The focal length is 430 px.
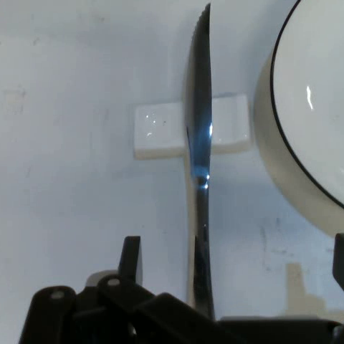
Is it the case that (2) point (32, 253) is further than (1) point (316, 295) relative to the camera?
Yes

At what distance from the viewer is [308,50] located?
0.877 ft

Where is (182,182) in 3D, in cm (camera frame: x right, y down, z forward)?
(0.7, 0.7, 28.5)

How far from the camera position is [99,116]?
1.016ft

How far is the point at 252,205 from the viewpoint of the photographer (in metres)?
0.273

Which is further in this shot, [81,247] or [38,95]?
[38,95]

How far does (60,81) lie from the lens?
1.063ft

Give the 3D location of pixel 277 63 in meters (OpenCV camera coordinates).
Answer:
(0.062, -0.064, 0.259)

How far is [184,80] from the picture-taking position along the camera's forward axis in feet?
1.000

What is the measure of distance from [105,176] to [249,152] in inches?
3.88

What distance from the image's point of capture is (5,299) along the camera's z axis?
287 mm

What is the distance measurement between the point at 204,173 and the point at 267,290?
0.078m

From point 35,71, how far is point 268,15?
176mm

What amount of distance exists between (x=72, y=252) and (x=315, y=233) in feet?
0.504

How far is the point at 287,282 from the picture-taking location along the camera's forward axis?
10.12 inches

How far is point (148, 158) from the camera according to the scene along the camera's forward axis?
0.293 metres

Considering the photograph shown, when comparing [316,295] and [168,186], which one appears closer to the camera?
[316,295]

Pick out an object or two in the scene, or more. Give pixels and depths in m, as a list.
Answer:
- table knife [199, 143]: 0.271 m
- white plate [328, 108]: 0.266 m
